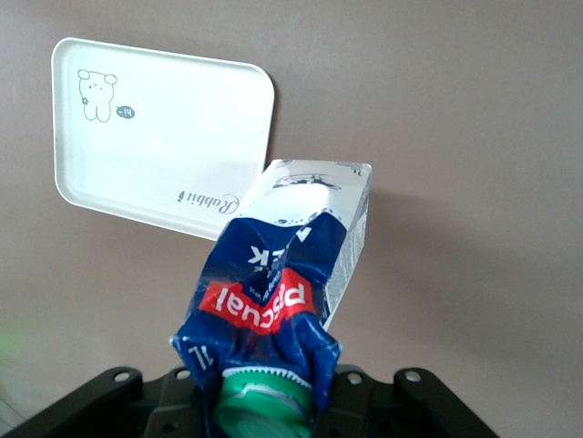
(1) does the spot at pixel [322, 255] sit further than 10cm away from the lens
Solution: yes
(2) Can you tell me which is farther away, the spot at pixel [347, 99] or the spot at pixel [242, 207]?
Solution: the spot at pixel [347, 99]
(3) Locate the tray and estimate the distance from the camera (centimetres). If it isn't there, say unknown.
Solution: [164, 137], 46cm
